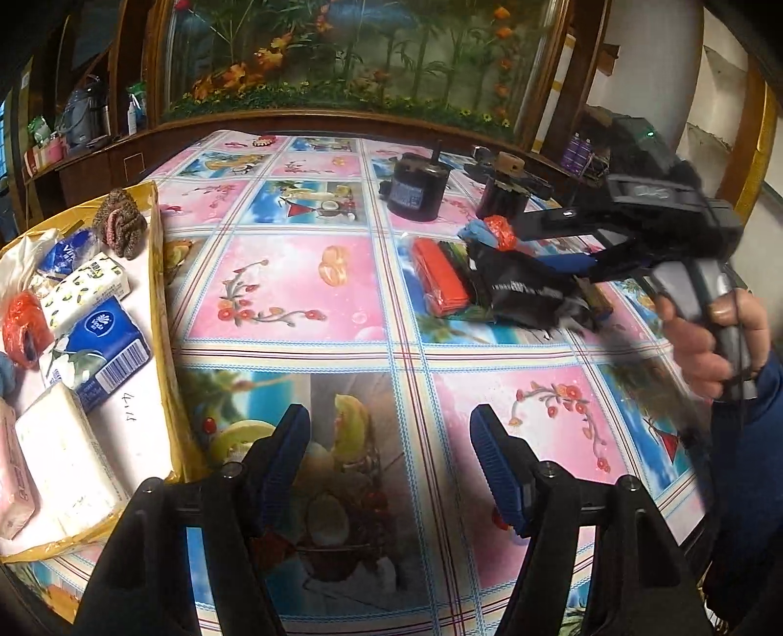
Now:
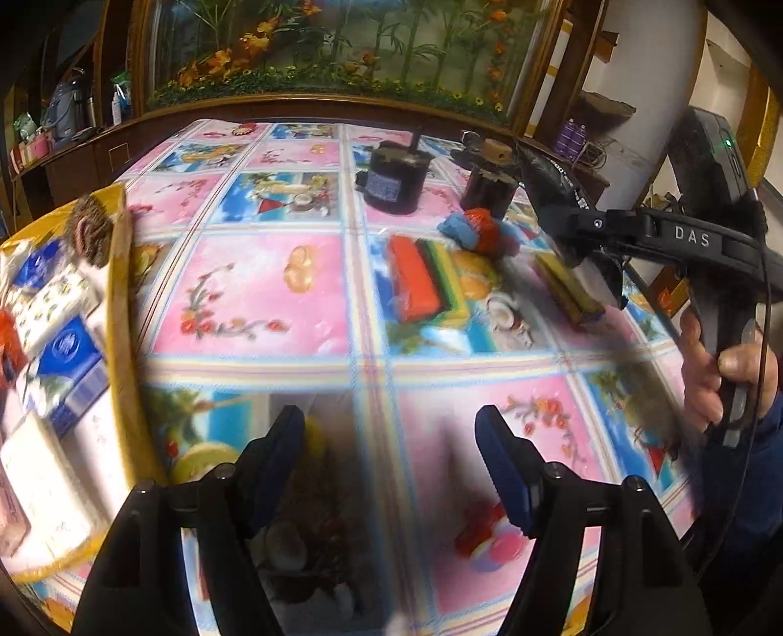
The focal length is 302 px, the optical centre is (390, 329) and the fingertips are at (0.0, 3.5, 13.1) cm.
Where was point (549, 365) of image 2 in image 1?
[567, 357]
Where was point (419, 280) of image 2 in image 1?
[446, 279]
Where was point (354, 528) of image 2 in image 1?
[396, 501]
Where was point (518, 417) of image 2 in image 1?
[542, 400]
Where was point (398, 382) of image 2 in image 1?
[432, 366]
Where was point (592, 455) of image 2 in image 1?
[611, 438]
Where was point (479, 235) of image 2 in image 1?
[498, 240]
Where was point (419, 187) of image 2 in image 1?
[439, 196]
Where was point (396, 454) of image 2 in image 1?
[434, 431]
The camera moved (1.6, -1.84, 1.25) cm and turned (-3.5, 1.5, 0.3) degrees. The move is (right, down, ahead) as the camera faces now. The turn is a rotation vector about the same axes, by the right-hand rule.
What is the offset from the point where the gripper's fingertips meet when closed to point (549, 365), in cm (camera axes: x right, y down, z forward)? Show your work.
In image 1: (567, 357)
Lens distortion: noticeable, but triangulation still works here
With the camera's turn undone = (567, 357) rotated by (3.5, -1.5, -0.3) degrees = (556, 337)
Shift in y = 337 − 365 = -28 px
Pixels from centre = 337 − 329 = 8 px
Depth = (focal length × move down − pixels from centre × move ahead) ÷ shift = (302 × (-1.84) − 8 × 1.25) ÷ (-28) = (-555.68 − 10) ÷ (-28) = -565.68 ÷ (-28) = 20.2 cm
Right of the camera ≈ 11.9 cm
Down from the camera ≈ 2.7 cm
From the fingertips = (right, down, depth) − fingertips = (11.9, 2.7, 20.2) − (0.0, 3.5, 13.1) = (11.9, -0.8, 7.1) cm
Between the fingers? no
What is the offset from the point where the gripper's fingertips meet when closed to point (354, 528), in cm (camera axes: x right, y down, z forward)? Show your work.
In image 1: (396, 501)
Lens distortion: too large to triangulate
Depth ≈ 11.3 cm
Right of the camera ≈ -1.6 cm
Down from the camera ≈ 8.9 cm
From the fingertips = (right, down, depth) − fingertips = (-1.6, 8.9, 11.3) − (0.0, 3.5, 13.1) = (-1.6, 5.4, -1.8) cm
Between the fingers? no
